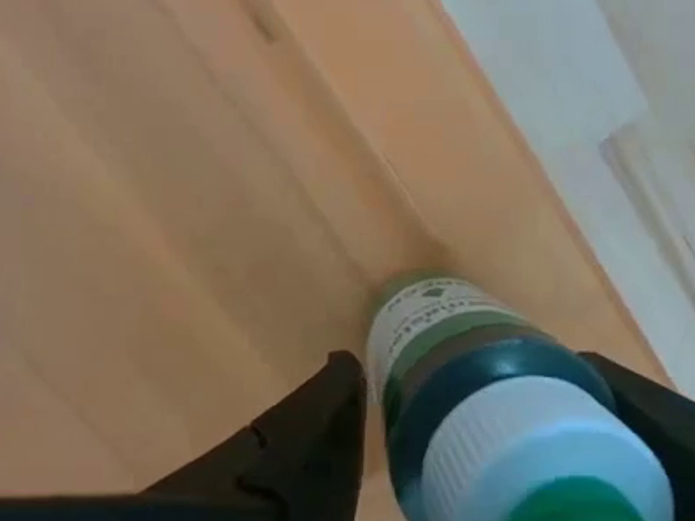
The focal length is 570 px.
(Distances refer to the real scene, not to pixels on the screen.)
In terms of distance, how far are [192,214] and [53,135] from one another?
35 mm

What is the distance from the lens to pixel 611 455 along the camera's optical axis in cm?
5.9

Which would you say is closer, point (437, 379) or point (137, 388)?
point (437, 379)

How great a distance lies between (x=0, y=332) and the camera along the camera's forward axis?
145mm

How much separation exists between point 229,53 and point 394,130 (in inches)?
1.75

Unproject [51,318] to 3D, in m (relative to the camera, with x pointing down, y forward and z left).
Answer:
(0.014, 0.146, 0.071)

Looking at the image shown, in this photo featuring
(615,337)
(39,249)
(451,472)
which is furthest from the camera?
(615,337)

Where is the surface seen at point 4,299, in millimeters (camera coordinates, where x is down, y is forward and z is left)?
(9, 145, 80)

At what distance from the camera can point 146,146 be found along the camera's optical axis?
0.145 m

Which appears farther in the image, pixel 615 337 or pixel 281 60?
pixel 615 337

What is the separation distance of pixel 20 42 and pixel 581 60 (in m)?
0.141

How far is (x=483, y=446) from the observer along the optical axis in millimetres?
62

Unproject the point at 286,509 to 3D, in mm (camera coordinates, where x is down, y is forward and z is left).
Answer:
(27, 62, 6)

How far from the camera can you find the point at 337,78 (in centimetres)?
14.8

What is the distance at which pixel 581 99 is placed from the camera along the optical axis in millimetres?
157

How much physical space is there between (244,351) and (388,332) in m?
0.055

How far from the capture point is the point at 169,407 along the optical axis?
0.499 ft

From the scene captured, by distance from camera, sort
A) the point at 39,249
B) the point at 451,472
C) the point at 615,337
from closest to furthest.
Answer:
the point at 451,472 → the point at 39,249 → the point at 615,337

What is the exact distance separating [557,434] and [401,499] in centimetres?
2.7

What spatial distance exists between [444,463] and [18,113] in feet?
0.419

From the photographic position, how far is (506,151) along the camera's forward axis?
0.156 m

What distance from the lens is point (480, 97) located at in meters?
0.153
